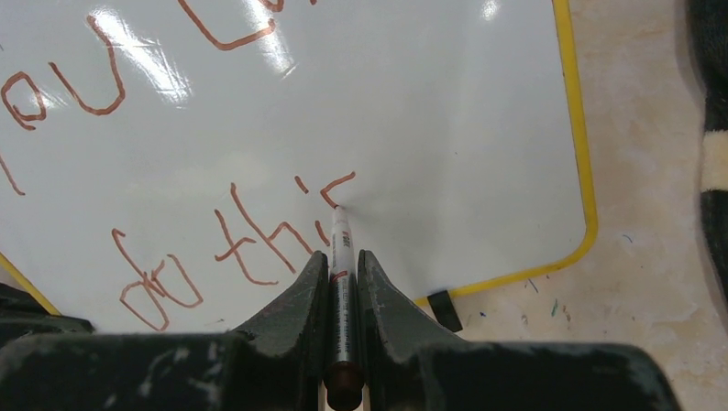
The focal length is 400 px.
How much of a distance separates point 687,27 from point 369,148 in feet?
0.892

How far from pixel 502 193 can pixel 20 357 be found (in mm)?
202

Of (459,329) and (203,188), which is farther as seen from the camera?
(459,329)

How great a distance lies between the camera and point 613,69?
298 mm

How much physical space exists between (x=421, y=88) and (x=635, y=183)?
17.9cm

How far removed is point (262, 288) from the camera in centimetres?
25.0

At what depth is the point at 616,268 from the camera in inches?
9.80

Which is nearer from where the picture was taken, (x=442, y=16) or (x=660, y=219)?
(x=442, y=16)

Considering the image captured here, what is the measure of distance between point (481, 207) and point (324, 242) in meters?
0.090

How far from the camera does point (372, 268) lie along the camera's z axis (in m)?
0.124

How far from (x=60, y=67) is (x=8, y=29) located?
0.025 m

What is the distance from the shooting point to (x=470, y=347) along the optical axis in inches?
1.38

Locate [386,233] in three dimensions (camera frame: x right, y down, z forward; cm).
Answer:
(1.2, 1.6, 22.4)

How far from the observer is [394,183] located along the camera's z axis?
20.8 cm

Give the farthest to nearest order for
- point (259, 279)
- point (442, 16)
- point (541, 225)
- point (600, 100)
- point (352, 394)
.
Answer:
point (600, 100) → point (259, 279) → point (541, 225) → point (442, 16) → point (352, 394)

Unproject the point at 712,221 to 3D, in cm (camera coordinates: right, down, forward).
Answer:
(20.8, 0.9, 23.7)

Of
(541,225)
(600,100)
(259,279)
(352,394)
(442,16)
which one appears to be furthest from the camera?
(600,100)

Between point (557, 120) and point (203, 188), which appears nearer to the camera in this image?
point (557, 120)

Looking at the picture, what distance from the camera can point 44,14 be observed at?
17.6 centimetres

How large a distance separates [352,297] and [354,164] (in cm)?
10.2

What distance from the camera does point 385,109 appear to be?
0.189 meters

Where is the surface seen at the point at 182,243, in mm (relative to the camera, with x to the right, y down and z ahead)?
(-109, 23, 236)

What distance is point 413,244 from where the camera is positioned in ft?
0.742
